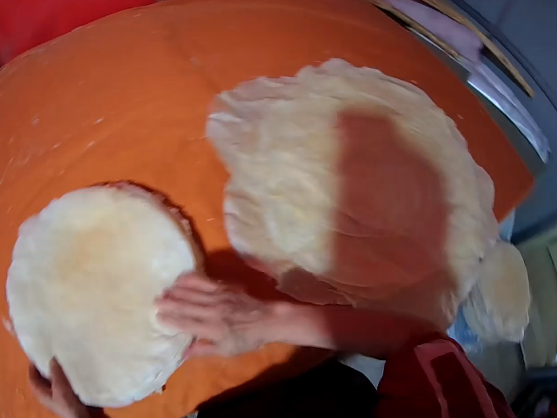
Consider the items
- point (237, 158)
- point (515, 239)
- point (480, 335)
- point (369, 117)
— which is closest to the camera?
point (237, 158)

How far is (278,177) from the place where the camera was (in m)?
0.514

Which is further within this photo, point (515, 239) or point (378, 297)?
point (515, 239)

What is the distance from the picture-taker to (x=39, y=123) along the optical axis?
1.671 ft

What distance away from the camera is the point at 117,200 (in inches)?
16.28

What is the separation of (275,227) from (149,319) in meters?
0.250

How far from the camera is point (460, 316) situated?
3.008ft

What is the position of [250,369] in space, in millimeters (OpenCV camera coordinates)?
(-38, 237, 363)

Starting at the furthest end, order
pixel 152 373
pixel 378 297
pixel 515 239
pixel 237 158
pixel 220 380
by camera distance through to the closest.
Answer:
pixel 515 239 → pixel 237 158 → pixel 378 297 → pixel 220 380 → pixel 152 373

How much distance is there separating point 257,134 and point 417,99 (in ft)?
1.646

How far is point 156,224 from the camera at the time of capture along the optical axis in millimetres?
407

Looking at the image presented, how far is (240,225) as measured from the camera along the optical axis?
0.464 metres

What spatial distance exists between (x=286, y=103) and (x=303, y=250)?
1.126ft

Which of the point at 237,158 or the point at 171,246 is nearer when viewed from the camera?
the point at 171,246

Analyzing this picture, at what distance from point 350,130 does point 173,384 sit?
59.6cm

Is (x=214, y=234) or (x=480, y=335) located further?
(x=480, y=335)

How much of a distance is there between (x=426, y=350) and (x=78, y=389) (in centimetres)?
47.0

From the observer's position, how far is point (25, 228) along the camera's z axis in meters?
0.361

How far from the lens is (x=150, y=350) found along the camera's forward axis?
0.321m

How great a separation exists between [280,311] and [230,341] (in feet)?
0.230

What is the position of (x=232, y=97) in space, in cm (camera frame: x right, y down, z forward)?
(-10.1, -25.3, 59.5)

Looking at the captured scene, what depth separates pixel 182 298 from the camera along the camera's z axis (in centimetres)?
30.5

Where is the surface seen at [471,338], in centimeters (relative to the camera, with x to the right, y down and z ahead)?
(83.3, 54.1, 88.4)
